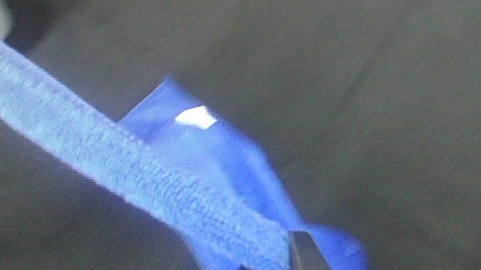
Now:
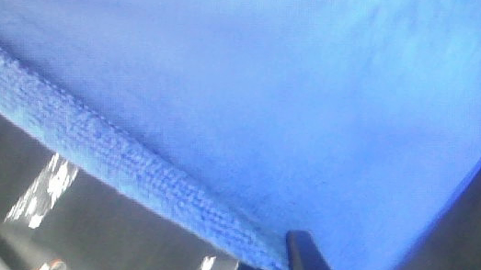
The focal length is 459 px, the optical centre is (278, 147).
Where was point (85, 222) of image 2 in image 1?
out of view
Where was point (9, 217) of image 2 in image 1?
out of view
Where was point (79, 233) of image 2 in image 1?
out of view
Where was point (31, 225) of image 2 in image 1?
out of view
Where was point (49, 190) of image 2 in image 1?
out of view
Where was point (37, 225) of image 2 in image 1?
out of view
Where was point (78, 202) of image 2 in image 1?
out of view
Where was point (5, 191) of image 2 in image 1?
out of view
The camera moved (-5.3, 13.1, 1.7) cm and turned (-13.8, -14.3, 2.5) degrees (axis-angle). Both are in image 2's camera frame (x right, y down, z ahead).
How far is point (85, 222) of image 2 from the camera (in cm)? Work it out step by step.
Same point in image 1: out of view, so can't triangulate
Depth ≈ 48.3 cm
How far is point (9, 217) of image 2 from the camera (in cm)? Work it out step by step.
Same point in image 1: out of view, so can't triangulate
Depth ≈ 50.4 cm
